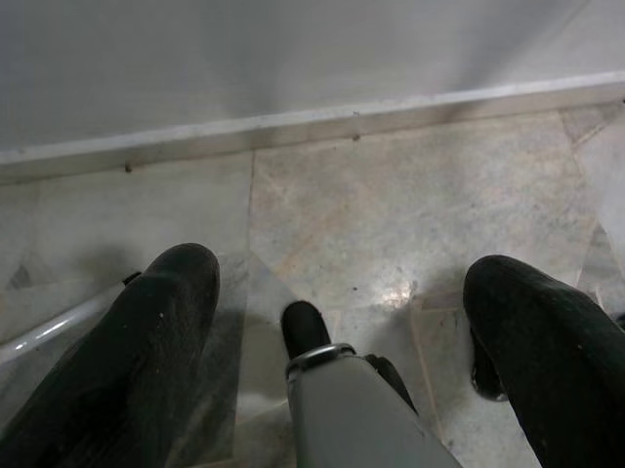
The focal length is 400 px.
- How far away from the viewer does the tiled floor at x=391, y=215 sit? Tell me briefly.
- Roughly 67.7 centimeters.
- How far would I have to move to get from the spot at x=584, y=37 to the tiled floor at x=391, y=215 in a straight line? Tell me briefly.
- approx 35.6 centimeters
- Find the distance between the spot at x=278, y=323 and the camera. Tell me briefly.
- 64.8 centimeters, roughly.
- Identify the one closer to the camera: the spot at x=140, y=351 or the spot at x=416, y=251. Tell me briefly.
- Going with the spot at x=140, y=351.
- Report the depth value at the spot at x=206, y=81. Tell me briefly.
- Somewhere near 47.8 centimeters.
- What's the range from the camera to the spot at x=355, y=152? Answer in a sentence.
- I'd say 68.4 centimeters.
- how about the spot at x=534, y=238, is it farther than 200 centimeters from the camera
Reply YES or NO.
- NO
